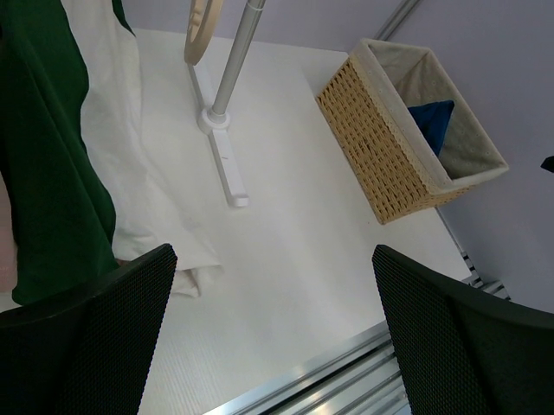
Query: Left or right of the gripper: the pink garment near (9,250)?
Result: Pretty sure it's left.
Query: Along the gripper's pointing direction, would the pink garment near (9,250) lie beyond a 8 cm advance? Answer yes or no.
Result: no
